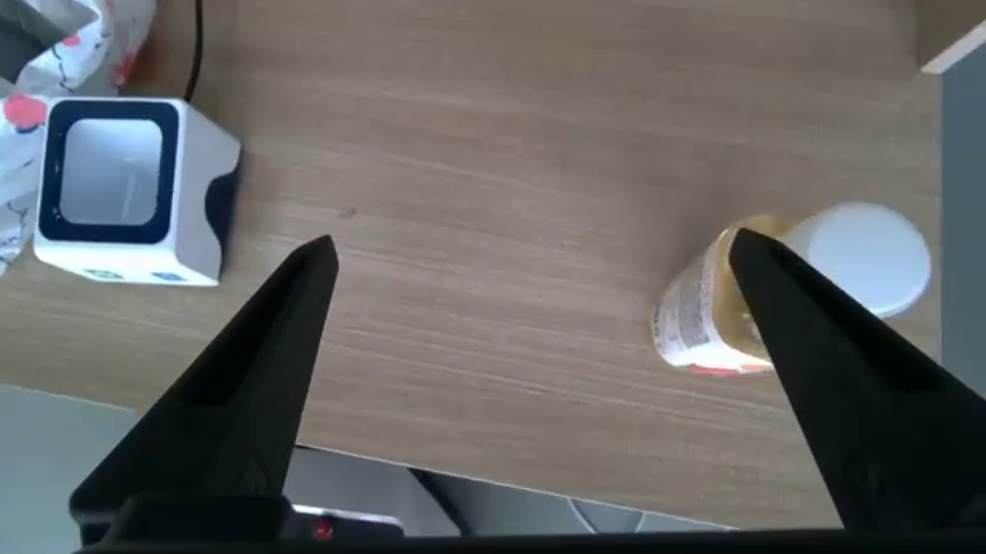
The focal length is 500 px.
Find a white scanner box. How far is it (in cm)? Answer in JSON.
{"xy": [142, 160], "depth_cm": 31.0}
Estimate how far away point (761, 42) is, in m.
0.383
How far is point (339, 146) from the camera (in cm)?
37.4
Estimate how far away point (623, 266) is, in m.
0.350
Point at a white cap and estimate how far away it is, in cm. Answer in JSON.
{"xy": [860, 243], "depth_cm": 17.1}
